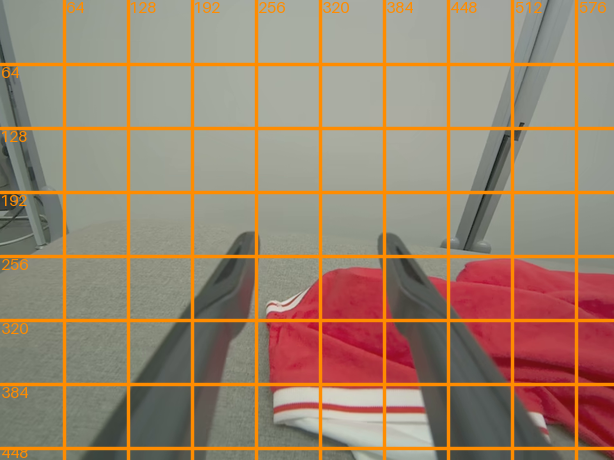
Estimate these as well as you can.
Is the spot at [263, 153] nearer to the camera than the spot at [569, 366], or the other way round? the spot at [569, 366]
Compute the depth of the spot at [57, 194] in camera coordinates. about 820 millimeters
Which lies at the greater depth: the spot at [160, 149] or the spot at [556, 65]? the spot at [160, 149]
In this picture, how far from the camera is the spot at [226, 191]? about 729 millimeters
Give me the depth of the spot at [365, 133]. about 620 millimeters
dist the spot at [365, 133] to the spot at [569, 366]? about 519 millimeters
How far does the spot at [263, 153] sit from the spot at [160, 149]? about 234 millimeters
